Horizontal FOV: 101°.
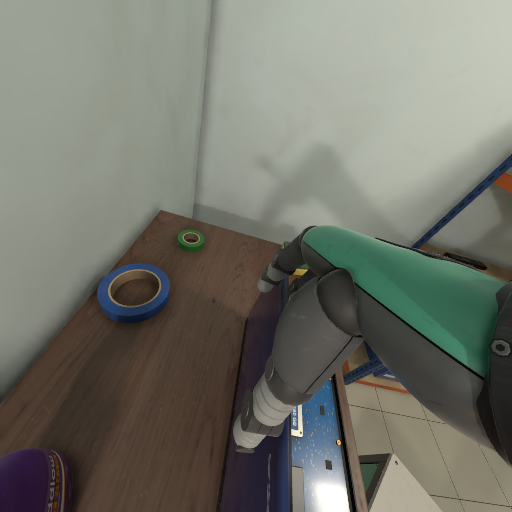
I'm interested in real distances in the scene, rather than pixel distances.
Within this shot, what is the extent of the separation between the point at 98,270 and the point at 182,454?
317 mm

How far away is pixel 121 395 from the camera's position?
0.935 feet

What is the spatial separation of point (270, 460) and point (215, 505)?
176mm

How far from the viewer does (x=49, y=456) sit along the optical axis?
0.192 metres

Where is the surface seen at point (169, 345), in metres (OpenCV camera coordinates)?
(-0.143, 0.148, 0.345)

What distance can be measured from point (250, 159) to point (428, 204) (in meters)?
0.747

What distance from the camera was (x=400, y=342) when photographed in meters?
0.065

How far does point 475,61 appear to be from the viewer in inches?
22.54

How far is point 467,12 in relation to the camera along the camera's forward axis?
518 millimetres

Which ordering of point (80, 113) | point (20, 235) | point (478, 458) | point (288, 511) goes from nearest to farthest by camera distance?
point (288, 511)
point (20, 235)
point (80, 113)
point (478, 458)

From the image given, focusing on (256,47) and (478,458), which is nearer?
(256,47)

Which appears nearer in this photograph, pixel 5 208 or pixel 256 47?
pixel 5 208

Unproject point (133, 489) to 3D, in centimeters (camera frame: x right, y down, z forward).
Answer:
(-13.6, 26.0, 23.3)

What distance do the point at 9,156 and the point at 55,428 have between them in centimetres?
30.2

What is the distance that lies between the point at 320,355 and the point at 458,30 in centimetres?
91.1

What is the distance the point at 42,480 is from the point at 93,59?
429 mm

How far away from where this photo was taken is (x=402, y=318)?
65mm

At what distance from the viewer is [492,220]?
2.879ft

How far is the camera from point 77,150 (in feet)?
0.869

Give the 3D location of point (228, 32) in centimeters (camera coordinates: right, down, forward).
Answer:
(-7.6, -61.9, 57.9)

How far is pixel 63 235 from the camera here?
0.918 feet

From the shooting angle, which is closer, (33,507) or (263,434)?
(263,434)

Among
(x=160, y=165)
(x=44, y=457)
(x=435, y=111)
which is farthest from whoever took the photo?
(x=435, y=111)
